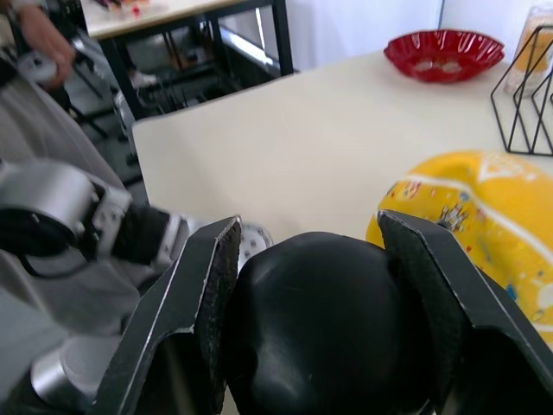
1. Which of the surface at x=487, y=261 or the surface at x=71, y=356 is the shorter distance from the camera? Answer in a sentence.
That's the surface at x=487, y=261.
2. Is the surface at x=511, y=97 in excess of 28 centimetres from the lens?
Yes.
3. What distance separates the surface at x=39, y=194 from the camera? [centimeters] Answer in a sentence.
The depth is 27.8 centimetres.
